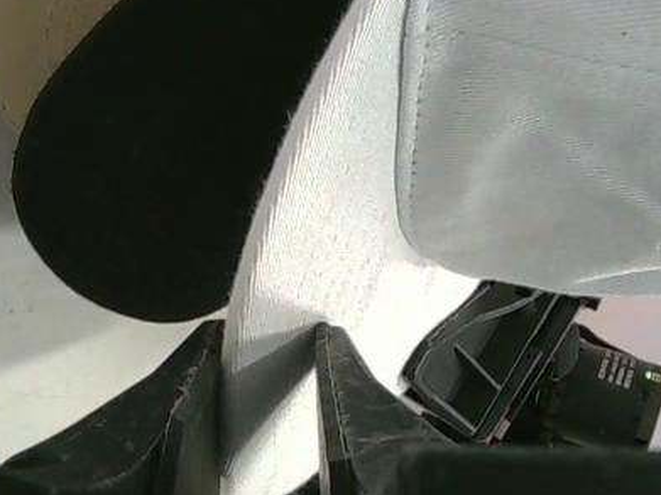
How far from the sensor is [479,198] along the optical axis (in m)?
0.13

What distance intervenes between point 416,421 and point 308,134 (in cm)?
5.0

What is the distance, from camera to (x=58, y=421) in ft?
0.93

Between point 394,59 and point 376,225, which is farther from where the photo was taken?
point 376,225

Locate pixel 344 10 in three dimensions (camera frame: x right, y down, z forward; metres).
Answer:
(0.002, -0.041, 0.115)

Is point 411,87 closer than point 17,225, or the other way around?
point 411,87

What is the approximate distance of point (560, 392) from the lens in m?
0.36

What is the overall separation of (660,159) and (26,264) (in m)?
0.20

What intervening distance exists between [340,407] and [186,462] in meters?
0.02

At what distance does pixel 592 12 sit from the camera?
0.337 feet

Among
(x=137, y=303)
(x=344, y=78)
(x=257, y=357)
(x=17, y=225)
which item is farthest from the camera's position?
(x=17, y=225)

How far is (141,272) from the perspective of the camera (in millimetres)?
149

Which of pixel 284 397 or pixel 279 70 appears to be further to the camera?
pixel 284 397

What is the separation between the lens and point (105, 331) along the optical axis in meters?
0.29

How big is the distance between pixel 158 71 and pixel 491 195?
0.07m

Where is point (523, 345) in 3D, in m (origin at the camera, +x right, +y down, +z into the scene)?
(0.084, 0.043, 0.294)

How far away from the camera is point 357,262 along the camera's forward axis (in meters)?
0.14

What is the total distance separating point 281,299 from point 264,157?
0.03 metres

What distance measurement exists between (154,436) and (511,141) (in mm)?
78

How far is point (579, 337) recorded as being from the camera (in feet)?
1.18

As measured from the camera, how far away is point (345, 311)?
151 mm

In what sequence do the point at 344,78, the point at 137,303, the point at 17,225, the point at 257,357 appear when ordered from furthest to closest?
the point at 17,225
the point at 137,303
the point at 257,357
the point at 344,78

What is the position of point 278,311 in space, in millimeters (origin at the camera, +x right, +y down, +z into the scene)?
(-10, 13, 130)
